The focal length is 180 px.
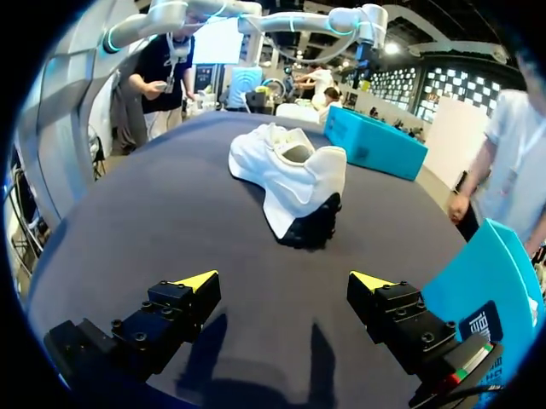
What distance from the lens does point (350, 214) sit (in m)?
0.302

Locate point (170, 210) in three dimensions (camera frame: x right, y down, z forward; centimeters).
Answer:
(-17.3, 0.1, 23.2)

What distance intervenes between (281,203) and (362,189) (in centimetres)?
24.4

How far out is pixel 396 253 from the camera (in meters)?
0.241

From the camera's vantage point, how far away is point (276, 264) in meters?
0.199

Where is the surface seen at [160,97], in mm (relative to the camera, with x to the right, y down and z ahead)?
(-971, -877, 945)

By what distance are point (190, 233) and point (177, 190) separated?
0.357ft

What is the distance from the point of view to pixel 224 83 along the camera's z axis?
3.529 metres

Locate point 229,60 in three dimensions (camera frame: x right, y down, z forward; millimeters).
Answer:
(-583, -1576, 1349)

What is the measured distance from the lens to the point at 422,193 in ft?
1.541

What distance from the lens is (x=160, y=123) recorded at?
1074 mm

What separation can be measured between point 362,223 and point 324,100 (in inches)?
93.07

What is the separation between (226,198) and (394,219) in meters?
0.321

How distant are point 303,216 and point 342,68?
7.317 meters

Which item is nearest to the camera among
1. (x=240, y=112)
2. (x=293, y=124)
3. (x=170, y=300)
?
(x=170, y=300)

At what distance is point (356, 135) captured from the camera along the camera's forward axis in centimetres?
45.0

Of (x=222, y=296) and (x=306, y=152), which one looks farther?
(x=306, y=152)

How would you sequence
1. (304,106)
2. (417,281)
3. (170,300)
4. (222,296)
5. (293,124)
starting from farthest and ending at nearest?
(304,106)
(293,124)
(417,281)
(222,296)
(170,300)

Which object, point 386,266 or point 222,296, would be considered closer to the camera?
point 222,296

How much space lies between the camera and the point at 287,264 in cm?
20.1

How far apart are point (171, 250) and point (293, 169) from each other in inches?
6.92

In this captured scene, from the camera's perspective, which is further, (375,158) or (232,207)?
(375,158)

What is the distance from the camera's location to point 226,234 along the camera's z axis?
220 mm
